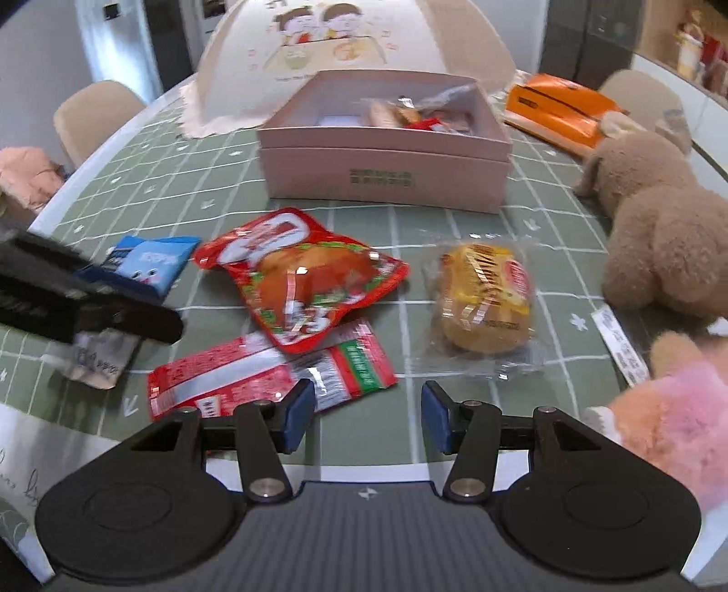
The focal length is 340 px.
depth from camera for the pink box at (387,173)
9.7in
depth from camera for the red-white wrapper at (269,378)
6.7in
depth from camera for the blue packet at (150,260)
8.7in
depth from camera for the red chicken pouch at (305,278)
7.8in
